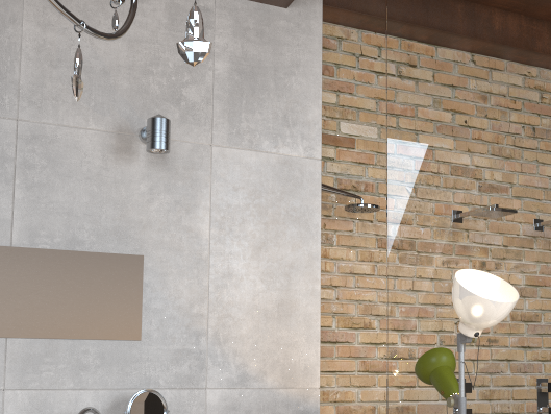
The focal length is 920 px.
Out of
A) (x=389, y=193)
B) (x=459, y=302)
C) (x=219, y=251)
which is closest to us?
(x=459, y=302)

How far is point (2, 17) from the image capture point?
4107 millimetres

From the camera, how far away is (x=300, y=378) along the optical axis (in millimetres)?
4396

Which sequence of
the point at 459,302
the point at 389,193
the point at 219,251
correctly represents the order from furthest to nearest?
the point at 219,251 > the point at 389,193 > the point at 459,302

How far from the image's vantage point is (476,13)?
4385 millimetres

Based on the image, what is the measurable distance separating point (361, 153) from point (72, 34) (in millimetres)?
1769

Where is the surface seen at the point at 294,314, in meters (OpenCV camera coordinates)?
(0.09, 0.52, 4.44)

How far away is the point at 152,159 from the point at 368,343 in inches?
64.5

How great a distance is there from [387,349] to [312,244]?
827mm

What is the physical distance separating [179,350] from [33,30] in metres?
1.53

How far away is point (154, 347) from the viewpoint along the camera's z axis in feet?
13.6

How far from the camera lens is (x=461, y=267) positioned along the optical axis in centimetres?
412

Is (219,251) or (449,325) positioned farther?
(219,251)

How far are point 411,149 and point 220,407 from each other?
1.45 metres

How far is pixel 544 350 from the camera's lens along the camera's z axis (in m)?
4.24

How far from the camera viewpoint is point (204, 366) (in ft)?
13.8

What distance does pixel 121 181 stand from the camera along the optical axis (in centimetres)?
420

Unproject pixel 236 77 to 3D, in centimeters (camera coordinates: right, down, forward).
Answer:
(-18, -62, 452)

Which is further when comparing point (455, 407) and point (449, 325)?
point (449, 325)

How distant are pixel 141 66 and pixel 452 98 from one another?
143cm

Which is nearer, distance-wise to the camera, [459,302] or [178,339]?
[459,302]

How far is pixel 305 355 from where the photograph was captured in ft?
14.5

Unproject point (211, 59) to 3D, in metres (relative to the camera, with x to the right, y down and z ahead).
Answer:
(-0.30, -0.69, 4.48)
